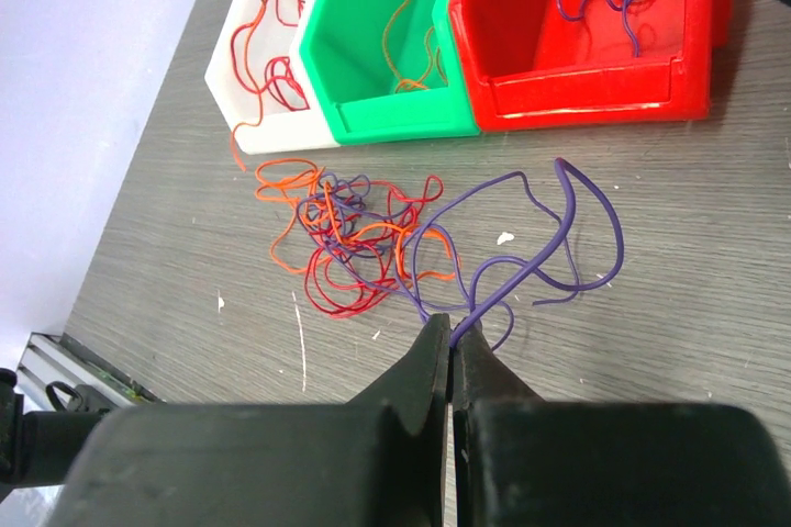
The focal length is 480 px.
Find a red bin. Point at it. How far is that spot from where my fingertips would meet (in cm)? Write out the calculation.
Where the fingertips would meet: pixel (450, 327), depth ≈ 14.9 cm
Red bin: pixel (554, 71), depth ≈ 23.5 cm
Forward = object depth - fingertip depth = 23.5 - 14.9 = 8.6 cm
Right of the fingertips ≈ 5.0 cm
Down from the fingertips ≈ -11.6 cm
Straight-line distance = sqrt(forward^2 + right^2 + down^2) = sqrt(8.6^2 + 5.0^2 + (-11.6)^2) = 15.3 cm
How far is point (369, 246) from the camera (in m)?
0.33
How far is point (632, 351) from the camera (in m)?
0.22
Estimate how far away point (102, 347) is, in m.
0.52
